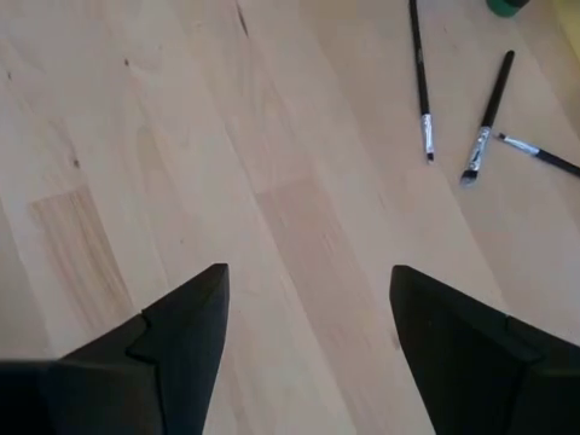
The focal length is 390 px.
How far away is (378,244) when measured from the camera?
27.3cm

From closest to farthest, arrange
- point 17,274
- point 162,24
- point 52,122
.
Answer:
point 17,274 < point 52,122 < point 162,24

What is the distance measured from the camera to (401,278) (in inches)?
3.91

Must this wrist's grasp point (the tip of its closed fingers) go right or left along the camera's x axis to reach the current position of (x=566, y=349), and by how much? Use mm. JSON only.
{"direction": "right", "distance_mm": 38}

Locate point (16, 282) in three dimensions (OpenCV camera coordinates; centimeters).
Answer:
(-15.4, 3.6, 21.4)

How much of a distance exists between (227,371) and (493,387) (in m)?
0.191

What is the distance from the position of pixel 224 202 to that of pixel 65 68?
0.133 meters

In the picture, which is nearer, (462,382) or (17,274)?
(462,382)

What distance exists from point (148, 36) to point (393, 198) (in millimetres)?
204

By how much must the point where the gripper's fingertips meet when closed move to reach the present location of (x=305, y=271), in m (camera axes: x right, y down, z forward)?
(0.003, 0.017, 0.147)

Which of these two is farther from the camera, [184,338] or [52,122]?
[52,122]

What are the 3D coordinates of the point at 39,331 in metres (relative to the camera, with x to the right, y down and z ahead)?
(-0.139, 0.063, 0.212)

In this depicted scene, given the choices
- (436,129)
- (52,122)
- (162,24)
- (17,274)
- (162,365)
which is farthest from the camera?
(436,129)

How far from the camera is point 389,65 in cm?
30.7

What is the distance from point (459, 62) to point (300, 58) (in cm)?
13.7

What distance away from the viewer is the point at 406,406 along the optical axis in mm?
254

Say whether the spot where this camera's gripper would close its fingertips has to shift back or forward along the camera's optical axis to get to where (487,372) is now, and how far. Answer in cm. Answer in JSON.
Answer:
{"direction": "back", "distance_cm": 4.3}

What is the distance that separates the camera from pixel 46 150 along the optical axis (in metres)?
0.232

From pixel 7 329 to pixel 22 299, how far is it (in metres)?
0.017

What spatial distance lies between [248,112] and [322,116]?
0.175 feet

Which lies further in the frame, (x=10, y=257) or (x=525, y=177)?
(x=525, y=177)

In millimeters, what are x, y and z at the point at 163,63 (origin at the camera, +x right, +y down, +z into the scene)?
(-85, -104, 262)

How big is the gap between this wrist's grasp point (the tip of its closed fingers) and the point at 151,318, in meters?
0.049

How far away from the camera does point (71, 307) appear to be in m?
0.218

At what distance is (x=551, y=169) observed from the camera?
1.064ft

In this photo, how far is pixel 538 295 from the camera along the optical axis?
0.296m

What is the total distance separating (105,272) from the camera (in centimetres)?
22.7
